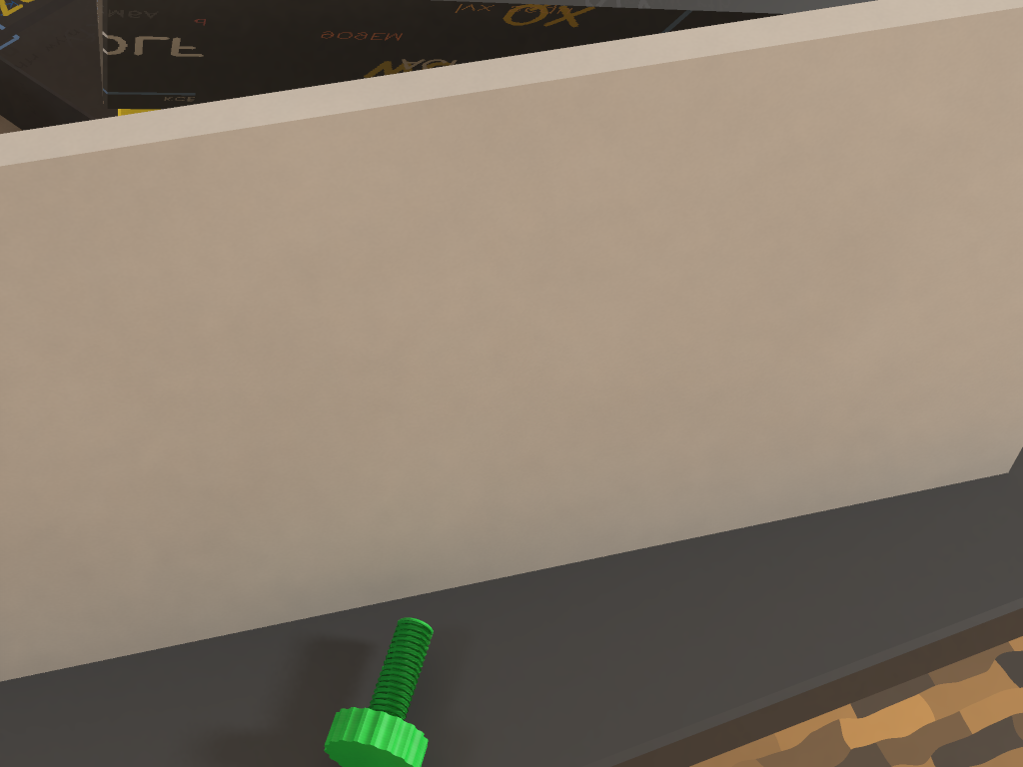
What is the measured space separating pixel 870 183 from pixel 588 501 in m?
0.115

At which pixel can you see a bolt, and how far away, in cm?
[390, 704], 30.5 cm

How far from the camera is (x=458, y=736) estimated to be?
1.036ft

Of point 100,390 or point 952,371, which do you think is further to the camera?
point 952,371

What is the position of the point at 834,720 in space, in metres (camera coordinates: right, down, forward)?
(0.307, 0.320, 1.173)

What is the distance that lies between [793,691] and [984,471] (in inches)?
3.60

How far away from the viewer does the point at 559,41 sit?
0.834ft

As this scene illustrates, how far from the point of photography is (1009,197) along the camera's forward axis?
10.35 inches

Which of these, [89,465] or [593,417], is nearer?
[89,465]

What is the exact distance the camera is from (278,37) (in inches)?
9.36

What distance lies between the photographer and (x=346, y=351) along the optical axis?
9.98 inches

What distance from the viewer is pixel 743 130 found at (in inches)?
9.05

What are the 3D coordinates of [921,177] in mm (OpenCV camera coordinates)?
(84, -42, 251)

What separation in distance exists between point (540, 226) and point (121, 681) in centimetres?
17.8

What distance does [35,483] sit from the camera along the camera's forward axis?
0.265 meters

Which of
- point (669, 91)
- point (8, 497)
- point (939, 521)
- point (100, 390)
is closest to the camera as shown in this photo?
point (669, 91)

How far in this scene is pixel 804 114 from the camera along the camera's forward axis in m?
0.230

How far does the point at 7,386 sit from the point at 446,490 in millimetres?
107
